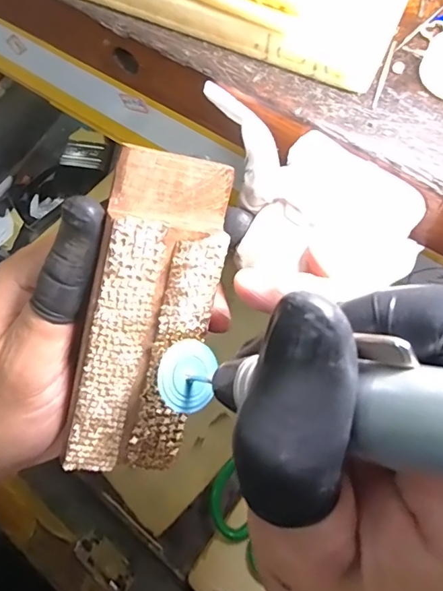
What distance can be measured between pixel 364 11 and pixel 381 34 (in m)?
0.013

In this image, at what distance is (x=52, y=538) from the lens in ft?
1.067

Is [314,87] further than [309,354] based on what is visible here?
Yes

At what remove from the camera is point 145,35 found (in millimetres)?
201

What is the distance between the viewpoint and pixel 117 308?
178 mm

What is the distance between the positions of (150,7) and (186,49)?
27 mm

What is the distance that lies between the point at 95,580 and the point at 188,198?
254 mm

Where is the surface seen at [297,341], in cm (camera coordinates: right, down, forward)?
(1.6, 0.8, 10.2)

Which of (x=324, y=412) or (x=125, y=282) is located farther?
(x=125, y=282)

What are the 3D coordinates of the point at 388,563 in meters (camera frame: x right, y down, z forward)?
(0.035, 0.054, 0.113)

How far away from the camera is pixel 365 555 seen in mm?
116

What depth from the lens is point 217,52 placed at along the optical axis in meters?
0.197

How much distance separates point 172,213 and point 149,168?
20mm

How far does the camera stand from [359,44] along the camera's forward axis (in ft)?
0.616

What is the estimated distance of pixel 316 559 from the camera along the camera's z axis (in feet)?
0.382

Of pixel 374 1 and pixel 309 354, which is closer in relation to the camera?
pixel 309 354

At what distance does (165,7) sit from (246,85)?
0.055m

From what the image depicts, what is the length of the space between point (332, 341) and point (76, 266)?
0.109 meters

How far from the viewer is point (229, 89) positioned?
194mm

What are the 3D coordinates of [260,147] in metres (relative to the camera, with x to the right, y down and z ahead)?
(0.016, -0.062, 0.183)

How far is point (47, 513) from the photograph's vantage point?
33.5 cm
